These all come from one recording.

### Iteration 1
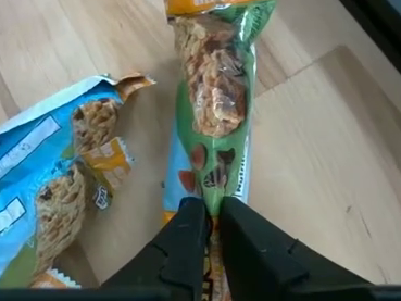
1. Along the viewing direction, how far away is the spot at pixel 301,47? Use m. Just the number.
0.138
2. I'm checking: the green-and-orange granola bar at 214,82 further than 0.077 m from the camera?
yes
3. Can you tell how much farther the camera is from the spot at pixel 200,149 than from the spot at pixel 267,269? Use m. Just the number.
0.039
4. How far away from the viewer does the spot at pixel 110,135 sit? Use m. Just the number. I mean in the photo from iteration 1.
0.123
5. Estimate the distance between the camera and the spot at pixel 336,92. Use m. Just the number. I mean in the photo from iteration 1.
0.132

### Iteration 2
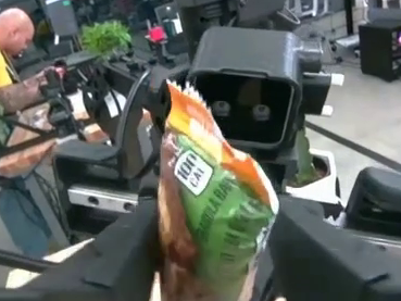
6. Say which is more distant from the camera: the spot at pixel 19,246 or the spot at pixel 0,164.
spot at pixel 19,246
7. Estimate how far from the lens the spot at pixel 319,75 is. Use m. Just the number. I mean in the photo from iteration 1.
0.134
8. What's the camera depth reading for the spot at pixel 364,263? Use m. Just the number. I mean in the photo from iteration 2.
0.068
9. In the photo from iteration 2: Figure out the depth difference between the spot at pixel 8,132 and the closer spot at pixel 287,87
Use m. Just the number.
1.621
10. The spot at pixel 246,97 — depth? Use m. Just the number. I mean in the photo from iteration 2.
0.159
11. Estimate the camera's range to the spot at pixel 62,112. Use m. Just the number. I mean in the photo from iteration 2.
1.465
